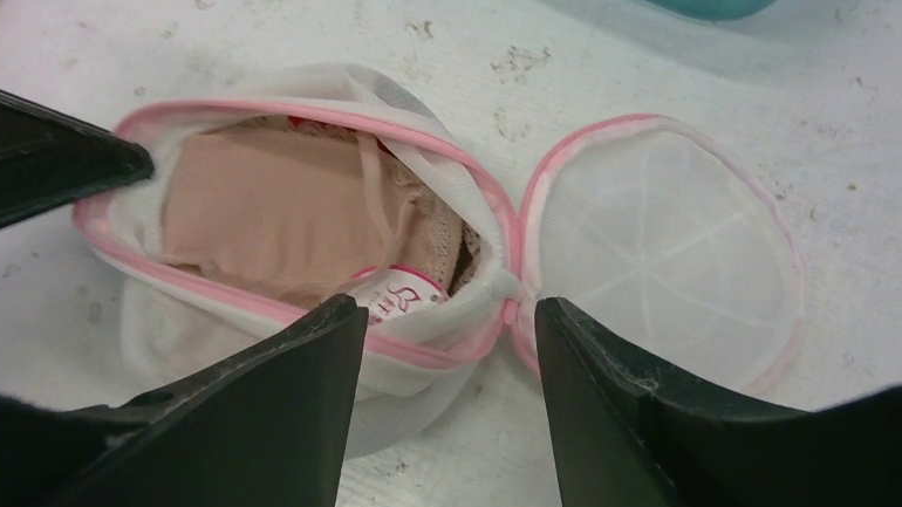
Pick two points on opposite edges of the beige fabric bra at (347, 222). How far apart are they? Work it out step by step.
True size: about 13.2 cm
Opposite edges: (169, 187), (477, 248)
Apparent size = sqrt((477 - 169)^2 + (248 - 187)^2) = 314 px
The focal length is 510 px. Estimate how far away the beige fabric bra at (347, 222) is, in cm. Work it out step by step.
Depth = focal length * true size / apparent size = 510 * 13.2 / 314 = 21.4 cm
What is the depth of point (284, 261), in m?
0.208
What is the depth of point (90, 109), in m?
0.323
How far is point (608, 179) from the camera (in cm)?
29.0
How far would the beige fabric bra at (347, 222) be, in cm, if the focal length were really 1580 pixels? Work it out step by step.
Depth = focal length * true size / apparent size = 1580 * 13.2 / 314 = 66.4 cm
